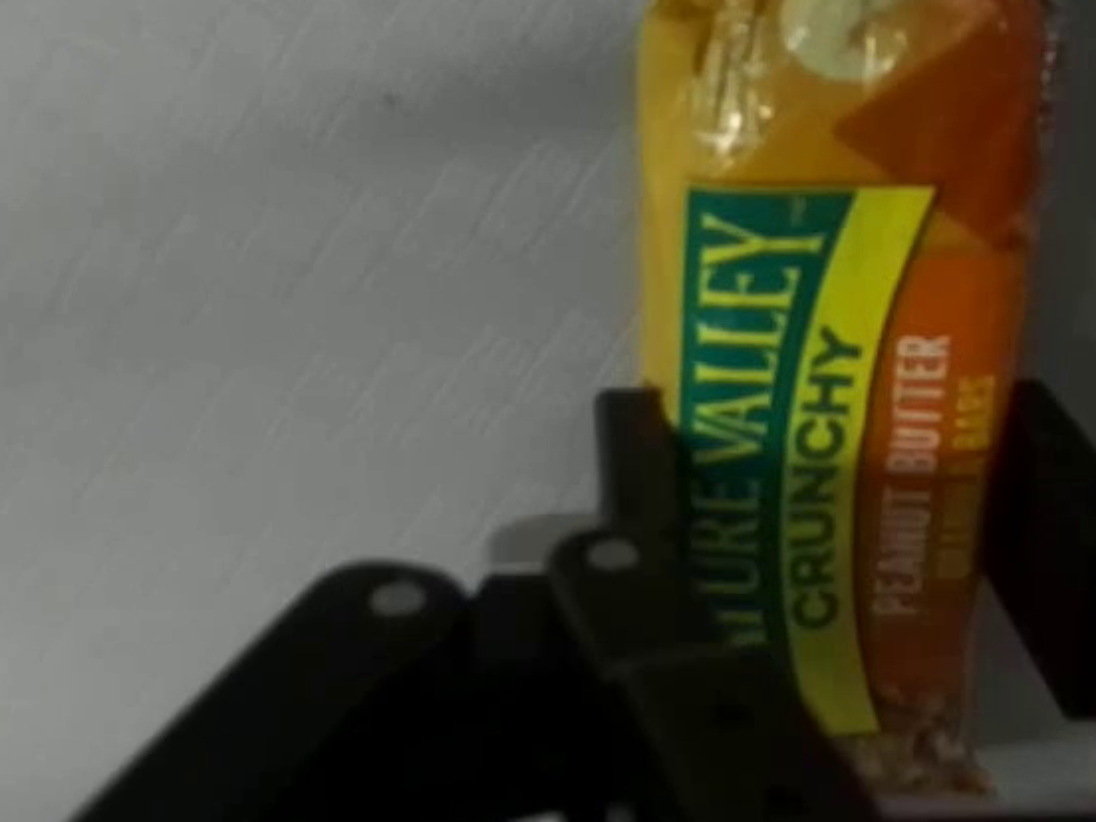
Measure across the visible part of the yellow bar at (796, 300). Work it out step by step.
Real size ≈ 3.9 cm
Edges: (642, 280), (1021, 331)
Apparent size = sqrt((1021 - 642)^2 + (331 - 280)^2) = 382 px
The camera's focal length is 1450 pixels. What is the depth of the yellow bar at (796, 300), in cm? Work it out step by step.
Depth = focal length * real size / apparent size = 1450 * 3.9 / 382 = 14.8 cm
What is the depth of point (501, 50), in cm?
18.3
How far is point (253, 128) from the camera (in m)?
0.187
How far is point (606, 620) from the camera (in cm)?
11.3
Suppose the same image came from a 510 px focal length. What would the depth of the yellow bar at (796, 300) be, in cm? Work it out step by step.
Depth = focal length * real size / apparent size = 510 * 3.9 / 382 = 5.2 cm
